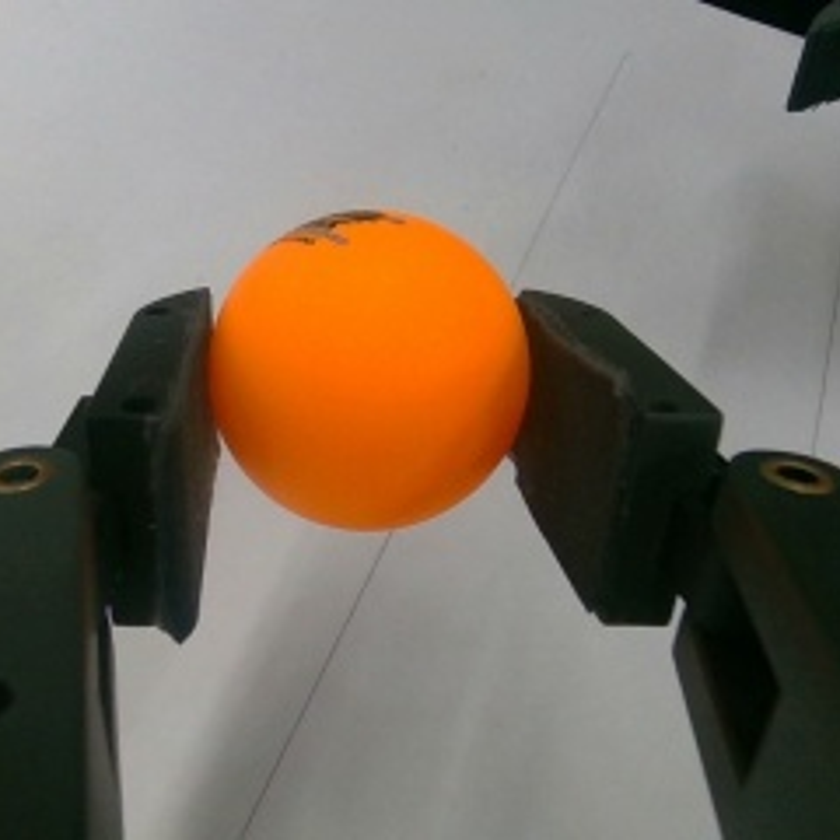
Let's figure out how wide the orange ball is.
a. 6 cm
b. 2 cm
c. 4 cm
c
